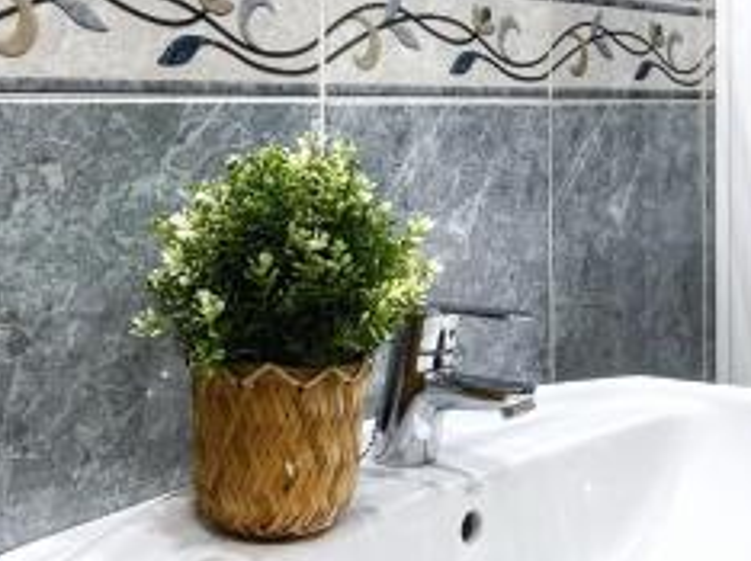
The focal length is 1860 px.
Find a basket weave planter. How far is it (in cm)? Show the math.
Position in the image: (277, 447)
Opposite edges: (223, 527), (345, 367)
Size in pixels = sqrt((345 - 223)^2 + (527 - 367)^2) = 201 px
Real size ≈ 11.0 cm
Depth = focal length * real size / size in pixels = 1860 * 11.0 / 201 = 101.8 cm
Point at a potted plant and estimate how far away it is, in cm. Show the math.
Position in the image: (284, 328)
Opposite edges: (261, 536), (303, 139)
Size in pixels = sqrt((303 - 261)^2 + (536 - 139)^2) = 399 px
Real size ≈ 21.9 cm
Depth = focal length * real size / size in pixels = 1860 * 21.9 / 399 = 102.1 cm
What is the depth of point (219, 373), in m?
1.015
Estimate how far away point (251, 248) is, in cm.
101.8
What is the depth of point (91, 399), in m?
1.049
